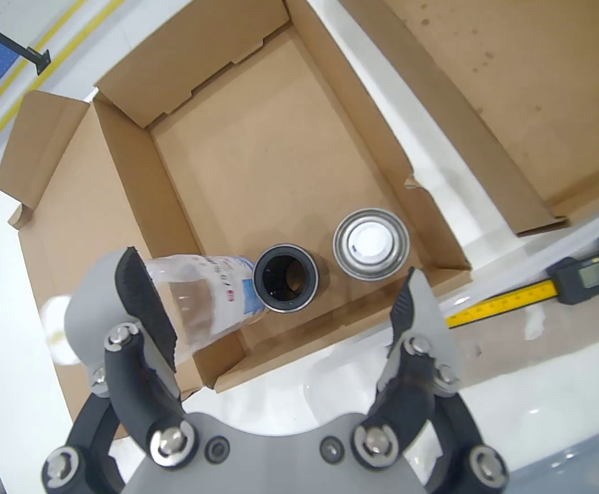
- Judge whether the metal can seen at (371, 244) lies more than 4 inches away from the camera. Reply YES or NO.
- YES
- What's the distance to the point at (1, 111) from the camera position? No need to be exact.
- 65 inches
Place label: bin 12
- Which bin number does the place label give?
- The label gives bin 12.
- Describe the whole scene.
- A gripper with two dark-padded fingers reaches over an open cardboard box on a white surface. A silver can, a dark open-topped cylinder and a clear plastic bottle are in or across the box. Another piece of cardboard is at the upper right, and a yellow measuring tool lies to the right.
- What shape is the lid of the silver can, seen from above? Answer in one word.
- Round
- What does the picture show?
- It shows a gripper above an open cardboard box with a silver can, a dark open cylinder and a clear plastic bottle.
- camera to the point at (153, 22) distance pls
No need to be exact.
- 55 inches
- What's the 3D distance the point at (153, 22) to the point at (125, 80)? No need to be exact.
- 65 inches
